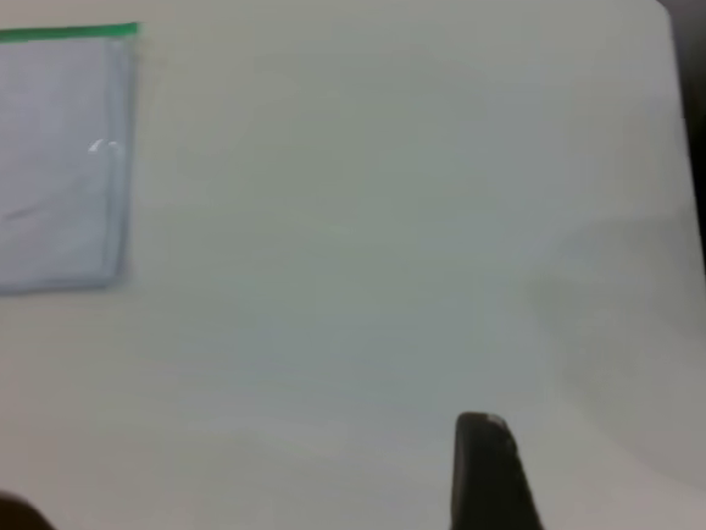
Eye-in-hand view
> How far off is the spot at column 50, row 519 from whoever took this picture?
42.7 cm
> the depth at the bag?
53.9 cm
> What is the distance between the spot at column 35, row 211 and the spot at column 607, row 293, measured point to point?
41.4 cm
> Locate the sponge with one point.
not in this picture
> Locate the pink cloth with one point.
no pink cloth visible
